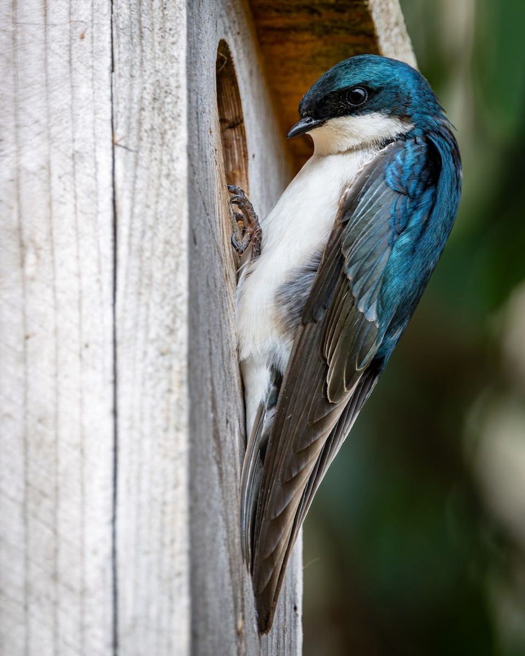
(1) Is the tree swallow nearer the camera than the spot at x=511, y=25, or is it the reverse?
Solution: the tree swallow
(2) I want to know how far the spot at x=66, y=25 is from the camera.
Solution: 23.4 cm
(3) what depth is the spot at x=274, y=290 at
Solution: 27.4 cm
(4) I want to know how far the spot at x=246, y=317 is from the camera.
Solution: 26.5 cm
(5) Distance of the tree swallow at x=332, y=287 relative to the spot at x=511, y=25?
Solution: 15.9 cm
